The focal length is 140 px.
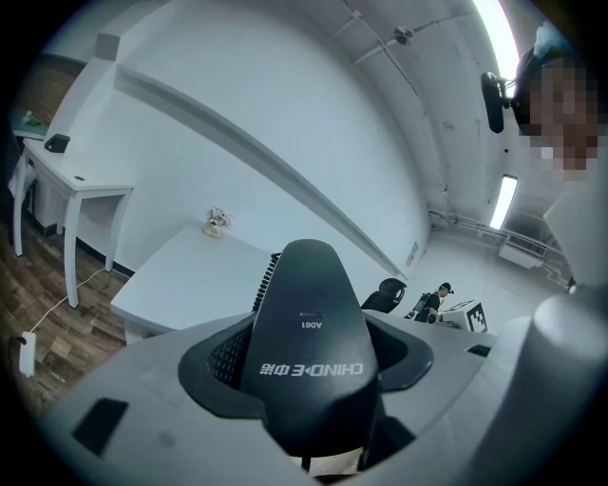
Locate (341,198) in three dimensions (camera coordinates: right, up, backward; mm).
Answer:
(341, 419, -1319)

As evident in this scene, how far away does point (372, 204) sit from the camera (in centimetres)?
156.1

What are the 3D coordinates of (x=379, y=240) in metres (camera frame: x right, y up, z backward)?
(1.001, 0.025, -1.825)

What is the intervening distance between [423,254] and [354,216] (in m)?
2.879

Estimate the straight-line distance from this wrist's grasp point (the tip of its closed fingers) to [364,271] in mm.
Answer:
2225

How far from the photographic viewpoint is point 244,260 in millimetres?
795

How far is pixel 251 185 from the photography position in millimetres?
1052

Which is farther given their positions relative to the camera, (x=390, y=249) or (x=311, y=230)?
(x=390, y=249)

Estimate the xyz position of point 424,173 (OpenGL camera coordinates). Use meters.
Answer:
(1.984, 1.165, -1.865)

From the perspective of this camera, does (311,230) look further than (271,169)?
Yes

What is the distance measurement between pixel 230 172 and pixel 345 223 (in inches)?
50.25

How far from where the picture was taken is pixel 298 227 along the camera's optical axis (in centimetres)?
135.9

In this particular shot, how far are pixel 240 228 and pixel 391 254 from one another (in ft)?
7.247

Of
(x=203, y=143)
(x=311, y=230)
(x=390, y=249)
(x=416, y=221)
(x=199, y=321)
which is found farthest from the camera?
(x=416, y=221)

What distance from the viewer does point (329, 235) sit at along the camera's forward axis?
1.565 metres

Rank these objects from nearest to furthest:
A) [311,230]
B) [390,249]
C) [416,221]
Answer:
[311,230] → [390,249] → [416,221]

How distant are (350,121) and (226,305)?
1673 mm

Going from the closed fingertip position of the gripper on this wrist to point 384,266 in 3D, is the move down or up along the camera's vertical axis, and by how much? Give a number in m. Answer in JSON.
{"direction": "down", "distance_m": 0.380}

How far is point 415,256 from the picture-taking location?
2775 millimetres

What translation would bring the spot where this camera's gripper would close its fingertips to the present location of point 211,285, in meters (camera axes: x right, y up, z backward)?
(-0.326, -0.091, -0.312)

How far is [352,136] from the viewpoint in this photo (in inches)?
46.07

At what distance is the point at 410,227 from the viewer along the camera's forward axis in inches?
88.33

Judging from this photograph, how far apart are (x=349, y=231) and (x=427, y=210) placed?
7.437 ft

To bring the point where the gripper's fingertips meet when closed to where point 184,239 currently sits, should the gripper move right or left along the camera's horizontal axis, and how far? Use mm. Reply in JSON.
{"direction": "left", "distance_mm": 585}

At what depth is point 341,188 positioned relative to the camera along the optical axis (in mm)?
1285

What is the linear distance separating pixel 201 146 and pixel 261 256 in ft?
3.084

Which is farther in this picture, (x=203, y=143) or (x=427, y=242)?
(x=427, y=242)
